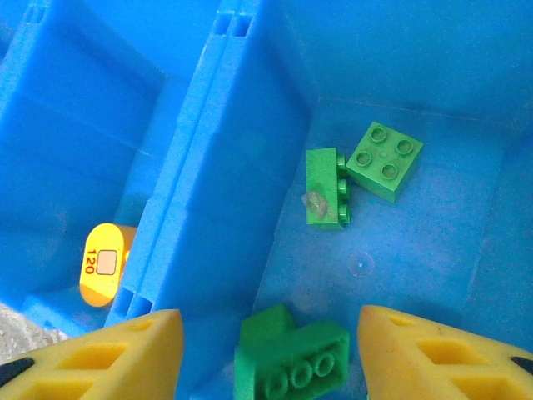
**Question:** Which side should I shove the green lego at (381, 160) from, left or right, so it slides out of the frame across the more distant side edge?
**Answer:** right

**Question:** If you numbered the green lego at (381, 160) and the green brick at (298, 364) from left to right, which would get number 1: the green lego at (381, 160) or the green brick at (298, 364)?
**Answer:** the green brick

**Question:** Taking image rows numbered from the top, is the row of the green brick at (298, 364) minus the row of the green lego at (381, 160) negative or positive?
**Answer:** positive

